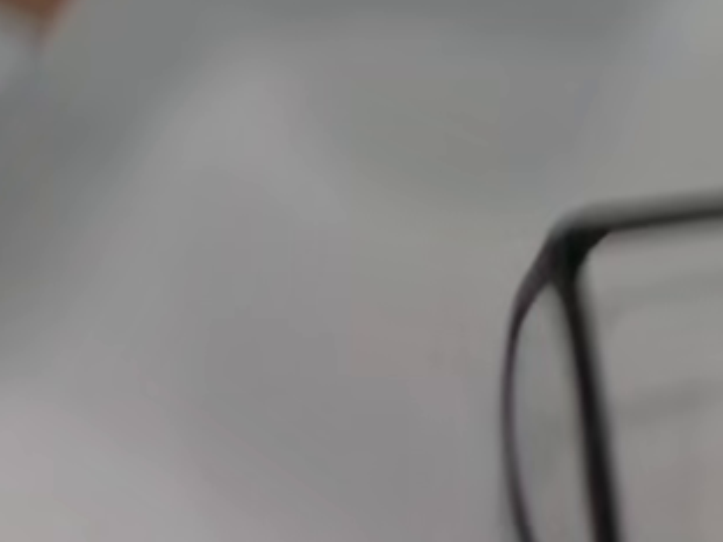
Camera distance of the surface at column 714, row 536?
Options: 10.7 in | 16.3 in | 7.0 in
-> 10.7 in
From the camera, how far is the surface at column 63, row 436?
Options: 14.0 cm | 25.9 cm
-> 25.9 cm
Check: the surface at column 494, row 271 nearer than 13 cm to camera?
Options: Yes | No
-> No
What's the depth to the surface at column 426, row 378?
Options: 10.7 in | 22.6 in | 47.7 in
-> 10.7 in
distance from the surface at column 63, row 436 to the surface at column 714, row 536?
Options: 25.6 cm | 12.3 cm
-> 12.3 cm
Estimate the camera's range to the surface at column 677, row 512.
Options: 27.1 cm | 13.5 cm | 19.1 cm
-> 27.1 cm
